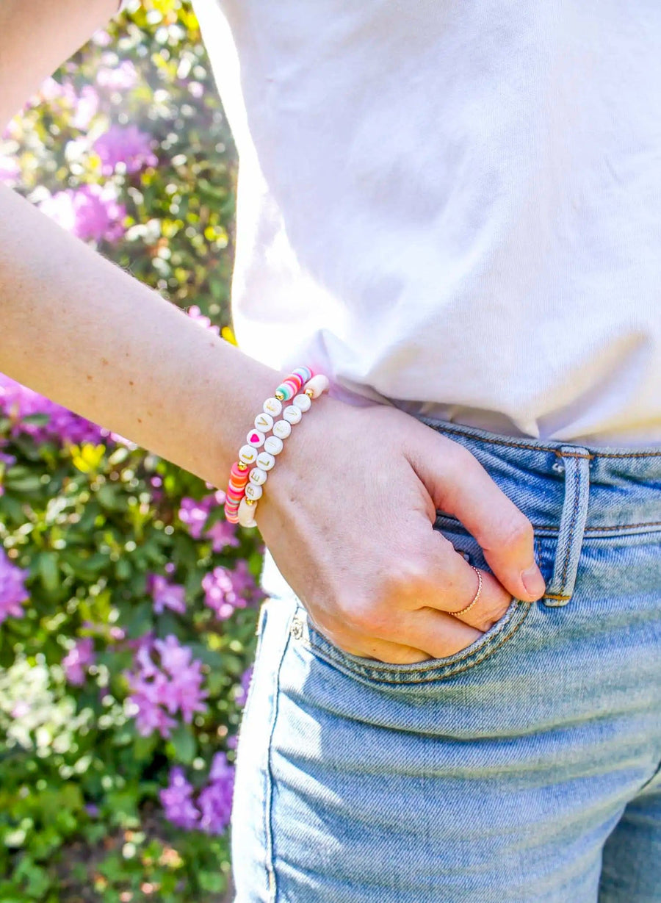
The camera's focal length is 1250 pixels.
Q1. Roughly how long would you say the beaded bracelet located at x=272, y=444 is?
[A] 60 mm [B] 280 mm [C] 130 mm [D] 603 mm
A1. A

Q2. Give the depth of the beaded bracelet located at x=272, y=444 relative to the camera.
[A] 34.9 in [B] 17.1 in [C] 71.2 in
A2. B

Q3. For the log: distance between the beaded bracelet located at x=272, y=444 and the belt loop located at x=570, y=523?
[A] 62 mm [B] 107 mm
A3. B

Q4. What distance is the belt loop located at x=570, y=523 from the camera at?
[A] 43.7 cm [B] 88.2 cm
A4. A

